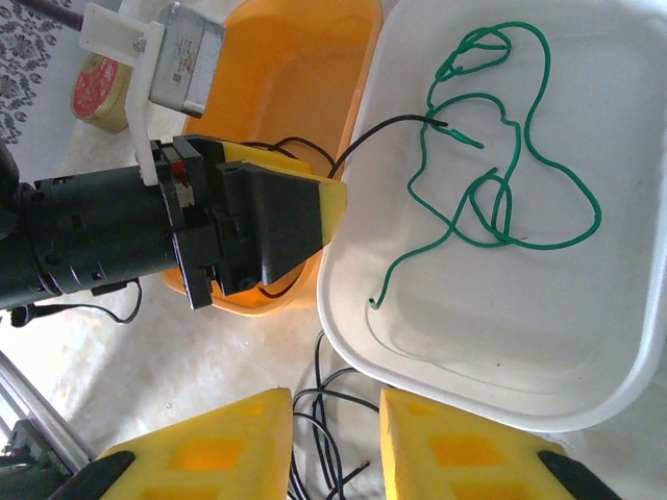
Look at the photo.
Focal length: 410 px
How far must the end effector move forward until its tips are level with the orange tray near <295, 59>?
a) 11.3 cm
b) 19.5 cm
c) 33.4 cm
c) 33.4 cm
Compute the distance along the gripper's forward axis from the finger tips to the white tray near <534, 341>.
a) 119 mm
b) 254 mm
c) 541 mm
a) 119 mm
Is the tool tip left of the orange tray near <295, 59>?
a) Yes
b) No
b) No
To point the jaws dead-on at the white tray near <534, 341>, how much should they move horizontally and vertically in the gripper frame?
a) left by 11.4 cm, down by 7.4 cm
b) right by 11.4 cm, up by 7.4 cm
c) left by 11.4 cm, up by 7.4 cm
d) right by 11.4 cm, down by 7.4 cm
d) right by 11.4 cm, down by 7.4 cm
